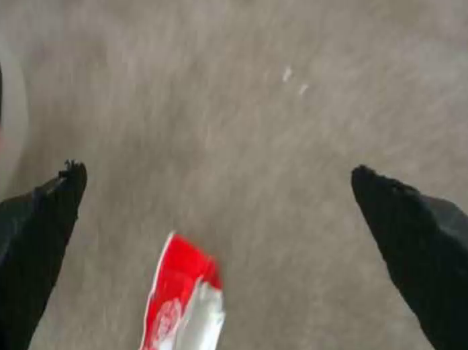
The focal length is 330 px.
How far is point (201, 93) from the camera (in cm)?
45.6
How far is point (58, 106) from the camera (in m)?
0.476
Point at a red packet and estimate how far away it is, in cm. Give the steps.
Pixel: (185, 314)
Edge pixels: (146, 309), (219, 332)
Apparent size = √((219 − 146)² + (332 − 309)²) = 77 px
True size ≈ 7.9 cm
Depth = focal length × true size ÷ apparent size = 330 × 7.9 ÷ 77 = 33.9 cm
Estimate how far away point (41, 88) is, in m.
0.491
